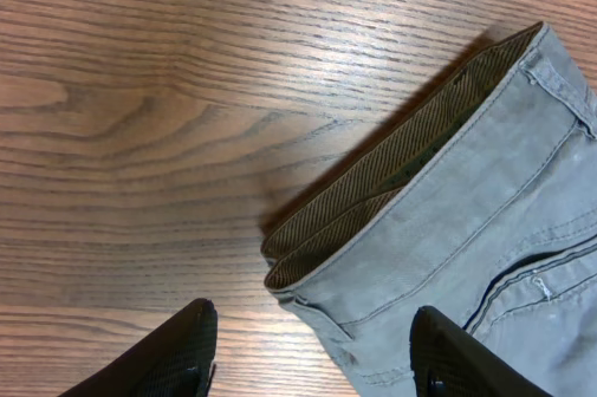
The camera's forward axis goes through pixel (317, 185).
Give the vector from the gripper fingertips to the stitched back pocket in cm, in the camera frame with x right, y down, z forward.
[14.4, 2.1, 13.9]
